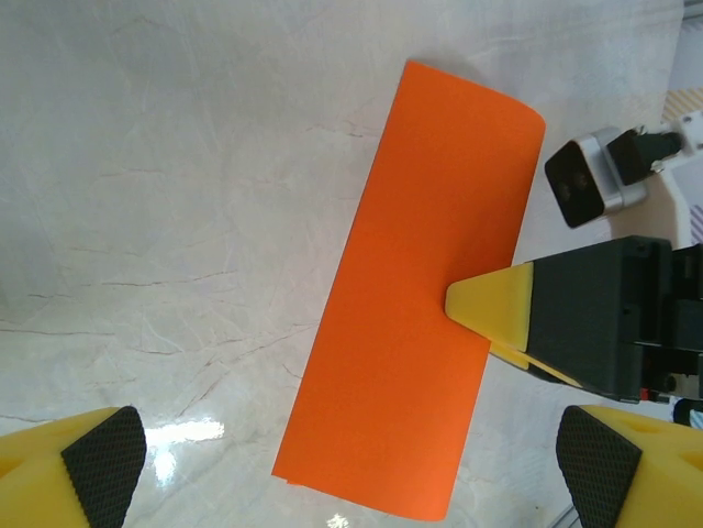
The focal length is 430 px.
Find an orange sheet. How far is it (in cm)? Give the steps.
Location: (375, 439)
Edges: (355, 502), (489, 90)
Apparent size = √((489 − 355)² + (502 − 90)²) = 433 px
Physical size ≈ 19.8 cm
Depth = focal length × physical size / apparent size = 430 × 19.8 / 433 = 19.7 cm
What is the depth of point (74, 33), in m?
0.110
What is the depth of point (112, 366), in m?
0.130
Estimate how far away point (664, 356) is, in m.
0.173
